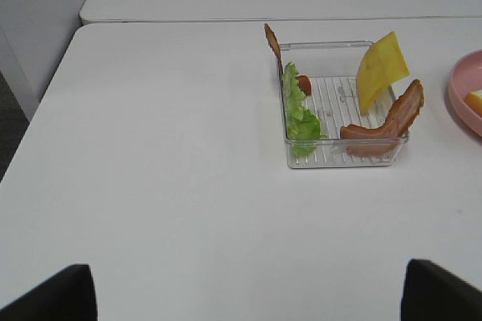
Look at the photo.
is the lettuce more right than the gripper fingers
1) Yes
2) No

1

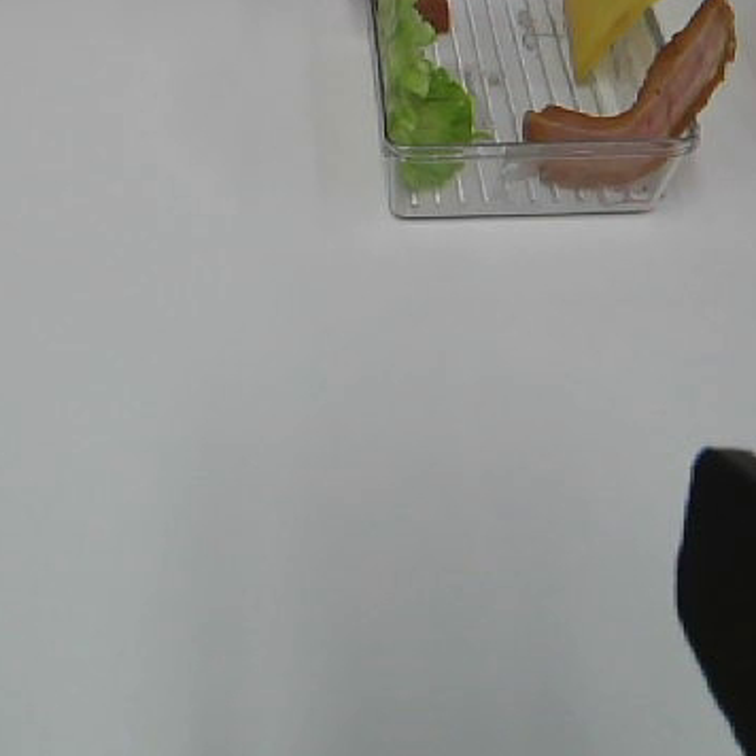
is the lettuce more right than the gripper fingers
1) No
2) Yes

2

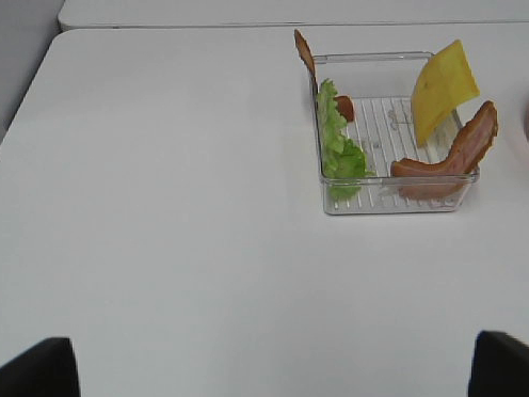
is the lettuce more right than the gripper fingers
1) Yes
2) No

1

